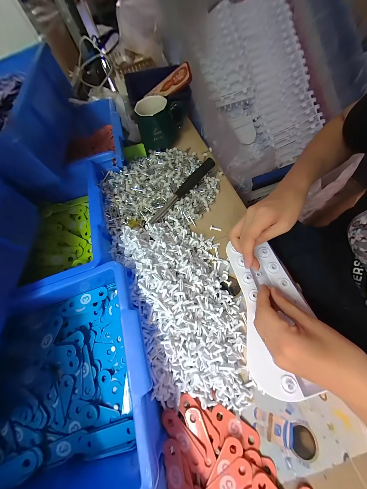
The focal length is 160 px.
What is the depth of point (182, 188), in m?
0.34
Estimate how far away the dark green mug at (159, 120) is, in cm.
40.2
